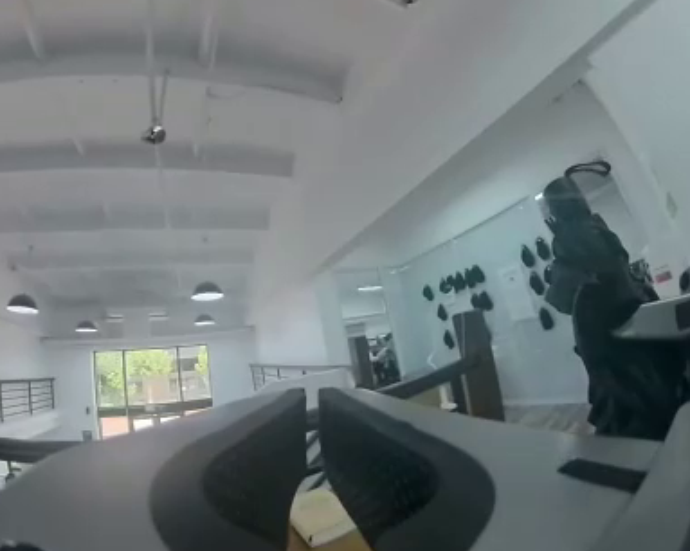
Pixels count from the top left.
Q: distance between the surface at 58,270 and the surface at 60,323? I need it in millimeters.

Approximately 2220 millimeters.

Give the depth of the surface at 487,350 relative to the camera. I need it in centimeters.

Depth: 150.0 centimeters.

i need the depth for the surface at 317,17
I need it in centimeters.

The camera is 155.6 centimeters from the surface at 317,17.

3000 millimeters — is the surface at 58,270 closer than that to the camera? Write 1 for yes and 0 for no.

0

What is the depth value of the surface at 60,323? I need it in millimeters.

It's roughly 4588 millimeters from the lens.

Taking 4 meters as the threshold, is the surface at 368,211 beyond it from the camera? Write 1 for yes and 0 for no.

0

